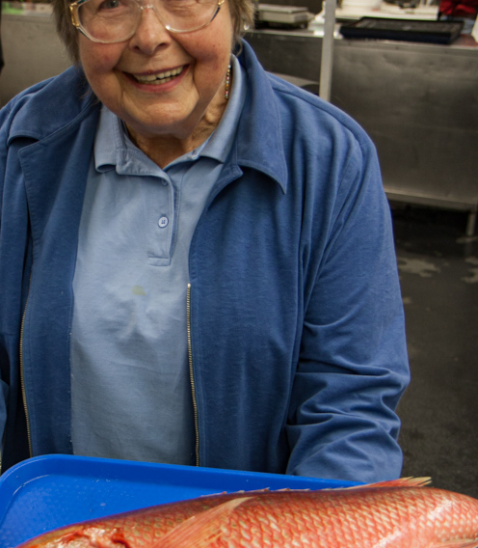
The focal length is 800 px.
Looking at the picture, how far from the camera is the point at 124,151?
1333 millimetres

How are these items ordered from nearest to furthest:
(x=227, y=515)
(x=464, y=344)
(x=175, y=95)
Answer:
(x=227, y=515)
(x=175, y=95)
(x=464, y=344)

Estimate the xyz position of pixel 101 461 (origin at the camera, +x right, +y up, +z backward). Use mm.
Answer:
(-209, -284, -1208)

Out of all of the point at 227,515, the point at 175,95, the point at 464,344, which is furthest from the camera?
the point at 464,344

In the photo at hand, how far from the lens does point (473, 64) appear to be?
5.46m

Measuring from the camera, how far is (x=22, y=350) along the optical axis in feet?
4.36

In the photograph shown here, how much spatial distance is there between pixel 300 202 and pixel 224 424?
38 centimetres

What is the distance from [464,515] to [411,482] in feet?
0.28

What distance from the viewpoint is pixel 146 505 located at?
117cm

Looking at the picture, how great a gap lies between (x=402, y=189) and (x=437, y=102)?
2.25 feet

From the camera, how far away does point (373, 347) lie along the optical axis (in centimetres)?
127

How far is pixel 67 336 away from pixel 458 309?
374 centimetres

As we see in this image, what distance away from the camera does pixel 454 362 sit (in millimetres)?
4142

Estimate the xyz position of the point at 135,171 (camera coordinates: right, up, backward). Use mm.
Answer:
(-172, 170, -1318)

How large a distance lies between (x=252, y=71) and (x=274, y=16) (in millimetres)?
4887

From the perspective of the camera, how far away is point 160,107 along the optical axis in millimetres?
1219

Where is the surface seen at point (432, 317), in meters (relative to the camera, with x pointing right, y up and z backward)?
(1.08, -0.25, -4.60)

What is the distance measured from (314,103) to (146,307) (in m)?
0.45

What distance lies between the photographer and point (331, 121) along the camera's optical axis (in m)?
1.33

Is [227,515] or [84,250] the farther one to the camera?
[84,250]

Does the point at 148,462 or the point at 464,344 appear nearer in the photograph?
the point at 148,462

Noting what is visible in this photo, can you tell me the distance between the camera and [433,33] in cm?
555

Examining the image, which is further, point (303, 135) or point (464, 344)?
point (464, 344)
